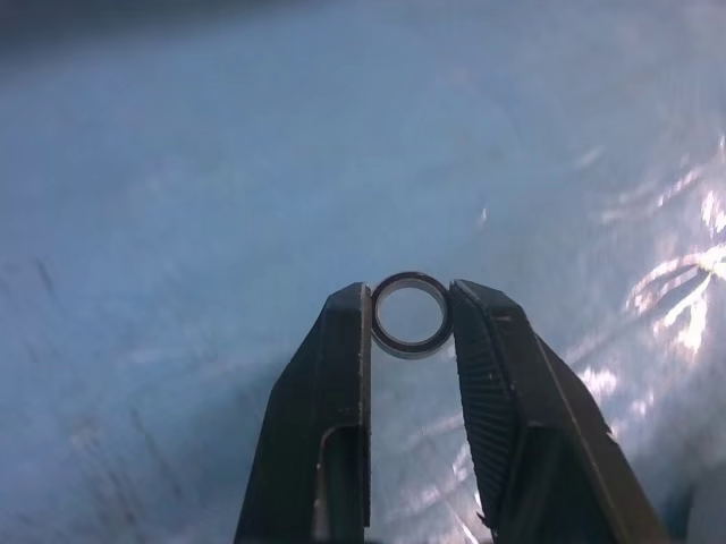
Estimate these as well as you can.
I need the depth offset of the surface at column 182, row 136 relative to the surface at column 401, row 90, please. Approx. -40 mm.
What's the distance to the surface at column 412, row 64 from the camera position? Approx. 242 mm.
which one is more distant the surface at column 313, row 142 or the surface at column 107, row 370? The surface at column 313, row 142.
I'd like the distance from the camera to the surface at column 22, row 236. Approx. 151 mm.
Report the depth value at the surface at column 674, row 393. Approx. 157 mm.
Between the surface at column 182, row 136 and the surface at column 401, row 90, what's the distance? Approx. 110 mm.
